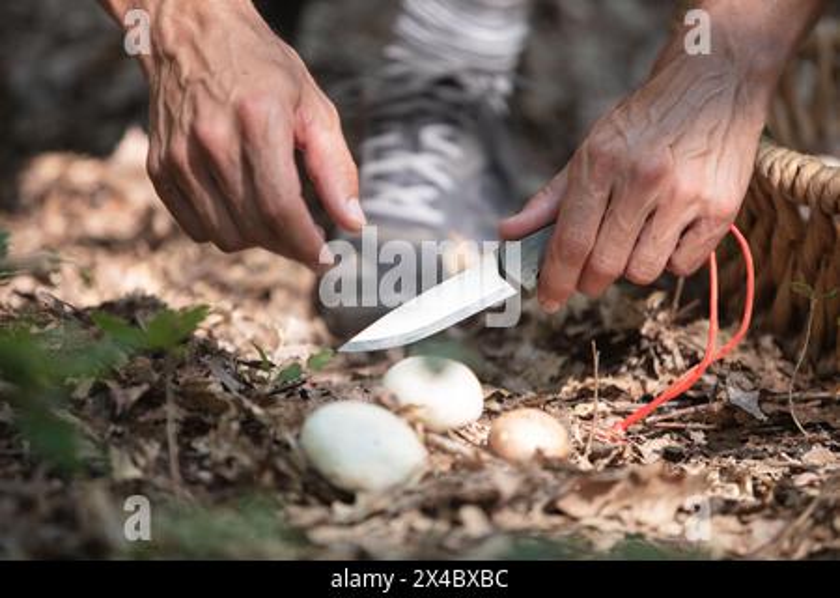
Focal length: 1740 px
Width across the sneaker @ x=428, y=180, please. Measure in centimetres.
Around 10cm

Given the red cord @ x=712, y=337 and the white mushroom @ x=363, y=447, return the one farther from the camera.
The red cord

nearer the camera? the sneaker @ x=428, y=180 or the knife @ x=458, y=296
The knife

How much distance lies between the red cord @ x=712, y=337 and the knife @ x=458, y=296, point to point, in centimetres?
Around 12cm

